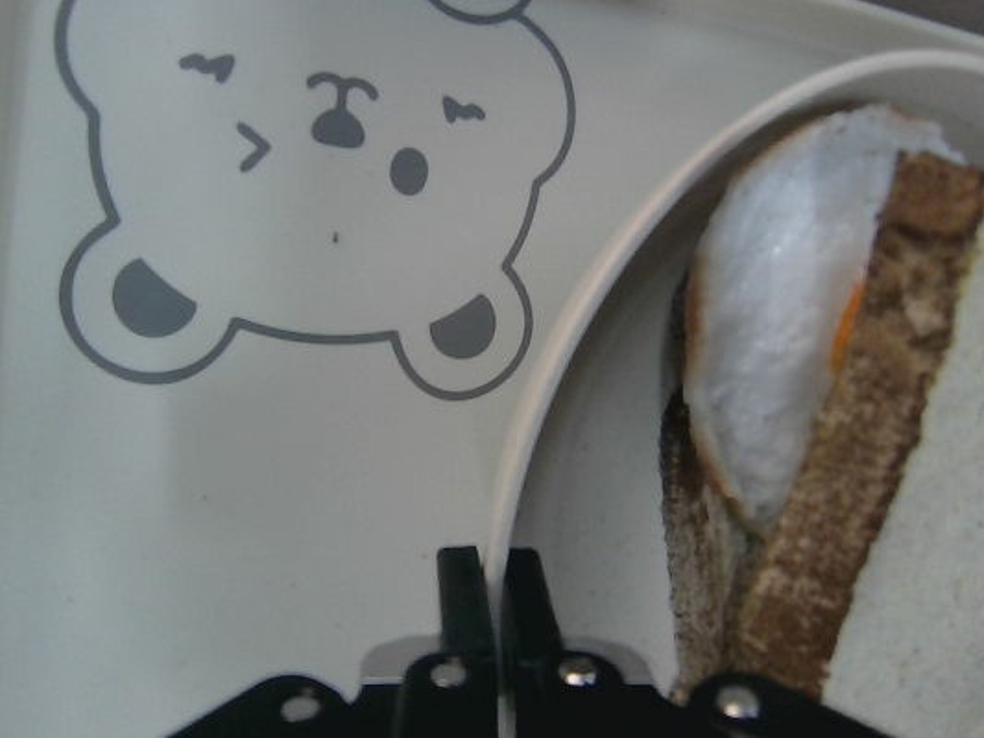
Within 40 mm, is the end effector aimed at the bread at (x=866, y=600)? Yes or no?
no

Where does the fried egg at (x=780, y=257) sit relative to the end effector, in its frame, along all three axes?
right by 51 mm, up by 65 mm, back by 1 mm

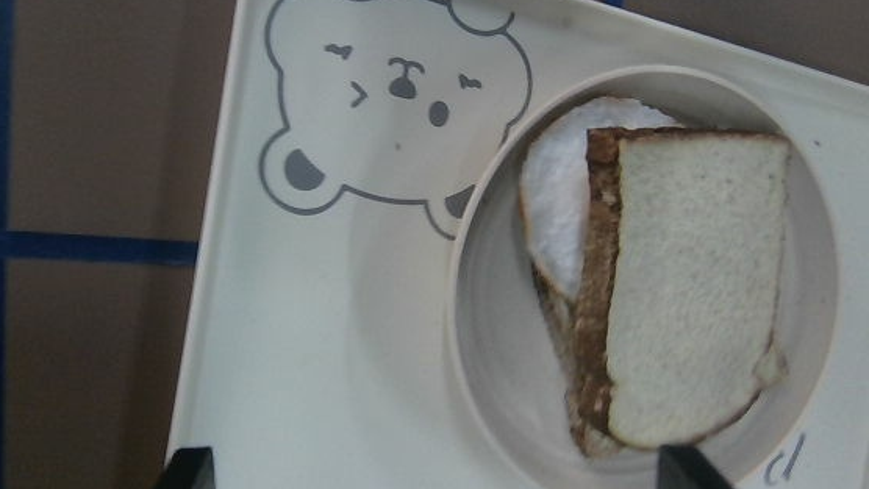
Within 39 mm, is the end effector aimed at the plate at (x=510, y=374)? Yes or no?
no

